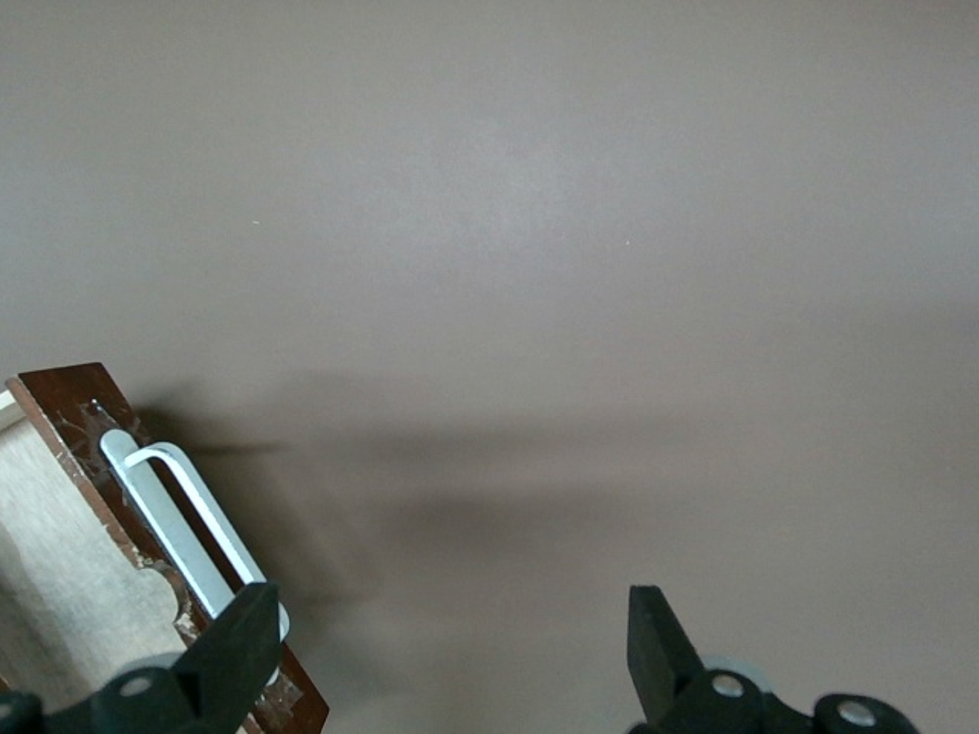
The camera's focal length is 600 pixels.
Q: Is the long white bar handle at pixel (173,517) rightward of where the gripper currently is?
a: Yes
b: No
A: b: No
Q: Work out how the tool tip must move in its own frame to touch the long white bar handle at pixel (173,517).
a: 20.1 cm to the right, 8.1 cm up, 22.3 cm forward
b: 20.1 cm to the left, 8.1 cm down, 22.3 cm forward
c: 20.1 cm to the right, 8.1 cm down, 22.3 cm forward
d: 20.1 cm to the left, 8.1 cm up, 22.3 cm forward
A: b: 20.1 cm to the left, 8.1 cm down, 22.3 cm forward
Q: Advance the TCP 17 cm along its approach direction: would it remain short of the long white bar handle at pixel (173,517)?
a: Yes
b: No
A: a: Yes
